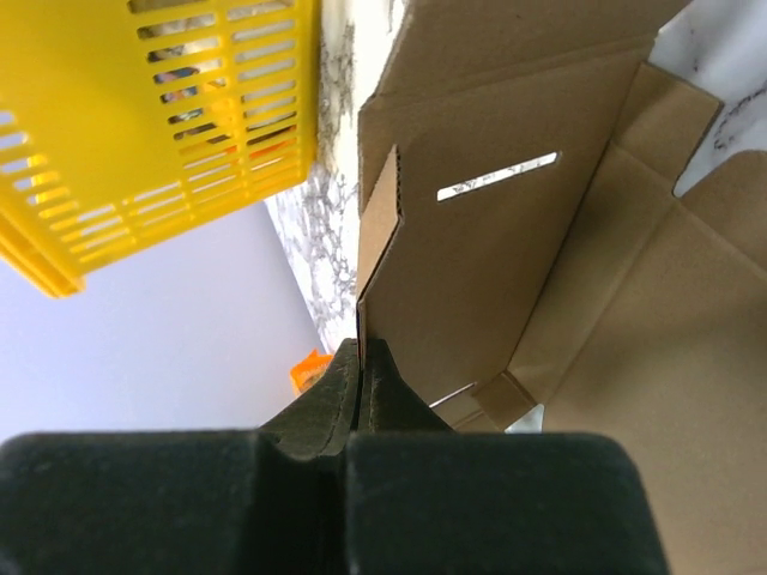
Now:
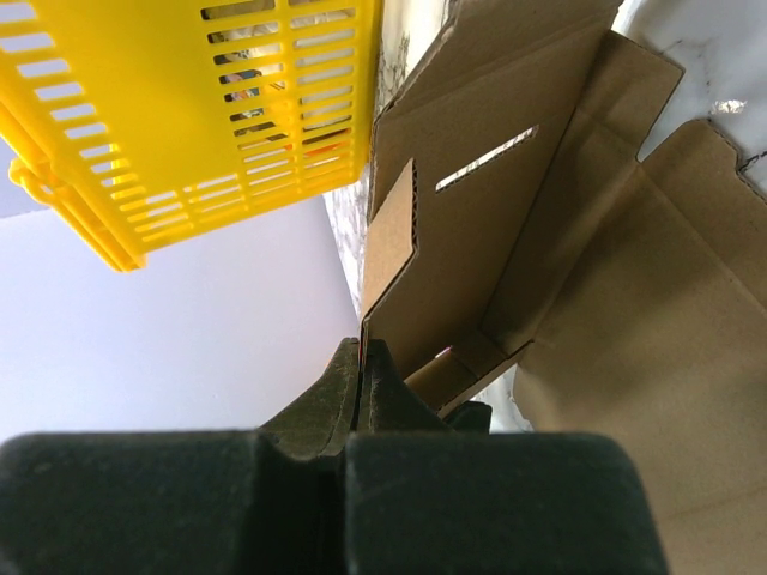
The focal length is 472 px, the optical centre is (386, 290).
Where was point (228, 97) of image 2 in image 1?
[163, 98]
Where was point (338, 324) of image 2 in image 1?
[295, 331]
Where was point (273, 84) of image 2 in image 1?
[212, 82]
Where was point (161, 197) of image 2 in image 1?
[97, 211]
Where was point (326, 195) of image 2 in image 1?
[269, 201]
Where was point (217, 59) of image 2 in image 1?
[149, 56]
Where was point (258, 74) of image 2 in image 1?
[195, 72]
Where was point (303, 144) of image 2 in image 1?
[248, 145]
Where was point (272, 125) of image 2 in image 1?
[213, 126]
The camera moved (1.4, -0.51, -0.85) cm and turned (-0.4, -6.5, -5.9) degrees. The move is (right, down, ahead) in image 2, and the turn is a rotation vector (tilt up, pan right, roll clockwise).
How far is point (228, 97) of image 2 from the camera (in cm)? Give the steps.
Match in image 1: (163, 98)
Lens distortion: small
With the camera's turn undone = (163, 98) rotated by (0.4, 6.5, 5.9) degrees = (245, 84)
Disparity in x = 245 - 228 = 17 px
Pixels from centre = 245 - 386 = -141 px
Depth = (focal length * move right - pixels from centre * move ahead) / disparity = (472 * 1.4 - (-141) * (-0.85)) / 17 = (660.8 - 119.85) / 17 = 540.95 / 17 = 31.8 cm
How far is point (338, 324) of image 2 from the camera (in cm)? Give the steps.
Match in image 1: (295, 331)
Lens distortion: small
With the camera's turn undone = (295, 331) rotated by (0.4, 6.5, 5.9) degrees = (346, 320)
Disparity in x = 346 - 338 = 8 px, too small to triangulate
Depth by eye ≈ 80.8 cm
